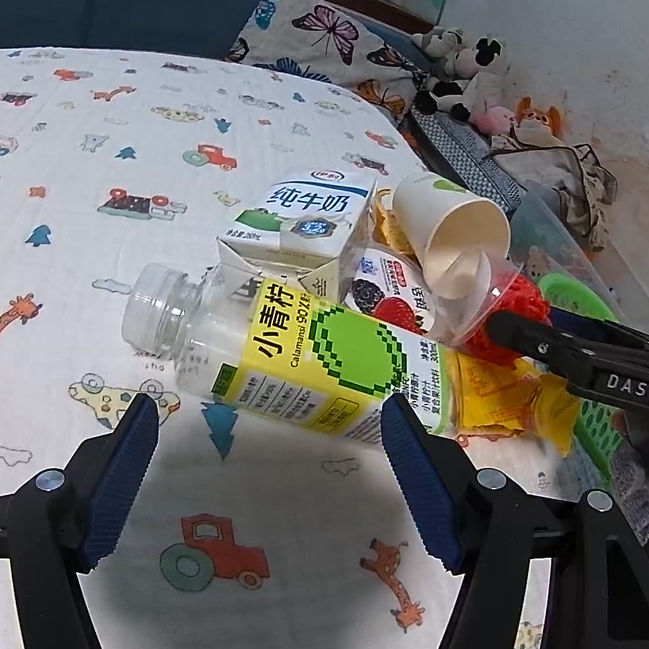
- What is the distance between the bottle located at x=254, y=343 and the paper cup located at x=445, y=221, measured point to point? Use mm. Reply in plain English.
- Measured in 3D, the distance from the bottle located at x=254, y=343 to the paper cup located at x=445, y=221 is 146 millimetres.
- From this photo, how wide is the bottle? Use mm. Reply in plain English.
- A grasp on the bottle requires a jaw opening of about 59 millimetres.
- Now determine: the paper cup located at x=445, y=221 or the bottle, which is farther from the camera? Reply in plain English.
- Of the paper cup located at x=445, y=221 and the bottle, the one with the larger depth is the paper cup.
